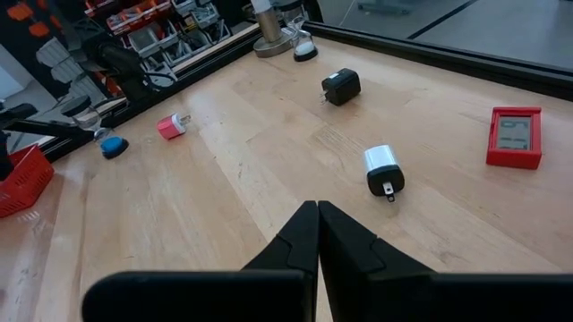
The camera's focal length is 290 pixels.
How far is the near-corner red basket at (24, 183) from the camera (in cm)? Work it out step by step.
True size ≈ 11.0 cm
Edge pixels: (14, 212), (38, 146)
Size in the image = √((38 - 14)² + (212 - 146)²) = 70 px
Depth = focal length · true size / size in the image = 290 · 11.0 / 70 = 45.6 cm
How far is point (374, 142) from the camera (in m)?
0.31
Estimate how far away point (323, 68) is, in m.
0.47
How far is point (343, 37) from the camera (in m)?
0.52
